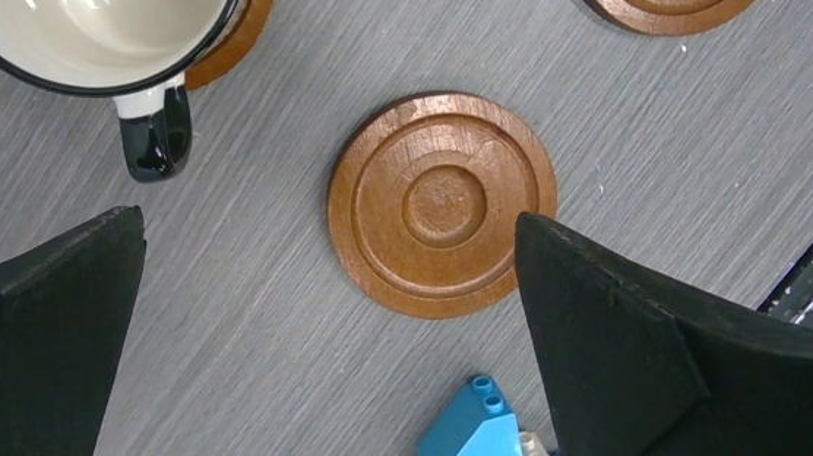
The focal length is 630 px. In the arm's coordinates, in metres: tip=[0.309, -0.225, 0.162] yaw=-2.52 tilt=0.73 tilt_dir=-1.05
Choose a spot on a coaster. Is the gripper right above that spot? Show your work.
Coaster: at (443, 170)
Spot straight below the gripper: (304, 136)
Offset right in the image ≈ 0.064 m
Offset up in the image ≈ -0.015 m
Image right, in the arm's axes = (cos(yaw), sin(yaw)) = (cos(-2.52), sin(-2.52)) = (-0.813, -0.582)
Image up, in the arm's axes = (-sin(yaw), cos(yaw)) = (0.582, -0.813)
Move = offset right × image right + offset up × image up = 0.064 × (-0.813, -0.582) + (-0.015) × (0.582, -0.813) = (-0.061, -0.025) m
New position = tip + move = (0.309, -0.225) + (-0.061, -0.025) = (0.248, -0.250) m
Distance to move = √((-0.061)² + (-0.025)²) = 0.066 m
Lined up (within 0.02 m)? 0.066 ≥ 0.02, so no
